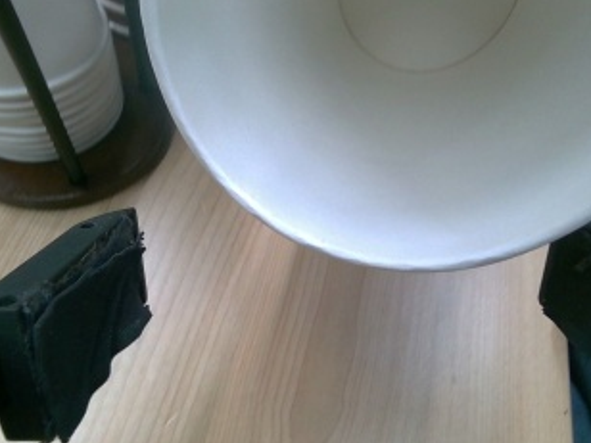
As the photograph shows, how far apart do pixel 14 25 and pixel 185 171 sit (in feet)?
0.36

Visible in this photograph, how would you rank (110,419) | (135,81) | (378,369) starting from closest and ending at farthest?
(110,419) → (378,369) → (135,81)

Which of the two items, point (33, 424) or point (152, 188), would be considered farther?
point (152, 188)

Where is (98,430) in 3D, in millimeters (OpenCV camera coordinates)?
(-77, 82, 163)

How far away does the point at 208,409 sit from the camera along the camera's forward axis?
0.571 feet

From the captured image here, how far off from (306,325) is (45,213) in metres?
0.13

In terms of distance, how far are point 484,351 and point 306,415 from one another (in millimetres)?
98

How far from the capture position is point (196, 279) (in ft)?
0.65

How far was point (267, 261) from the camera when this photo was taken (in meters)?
0.21

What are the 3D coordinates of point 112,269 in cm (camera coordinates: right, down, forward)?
(-3.5, 0.9, 8.1)

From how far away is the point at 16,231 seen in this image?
0.627 feet

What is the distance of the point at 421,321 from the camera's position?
8.30 inches

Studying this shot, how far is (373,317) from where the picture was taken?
20.7 cm

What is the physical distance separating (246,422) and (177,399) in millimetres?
30

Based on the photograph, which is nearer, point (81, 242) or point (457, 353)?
point (81, 242)

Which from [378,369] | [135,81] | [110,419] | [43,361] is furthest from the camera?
[135,81]

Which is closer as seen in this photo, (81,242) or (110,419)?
(81,242)

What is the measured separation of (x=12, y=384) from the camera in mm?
63

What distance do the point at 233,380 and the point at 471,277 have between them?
13.8 centimetres

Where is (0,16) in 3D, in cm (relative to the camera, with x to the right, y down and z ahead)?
(-8.0, -5.6, 11.3)

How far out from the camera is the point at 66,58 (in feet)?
0.53

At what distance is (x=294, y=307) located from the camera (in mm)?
201

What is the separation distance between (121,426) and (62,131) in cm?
11.8
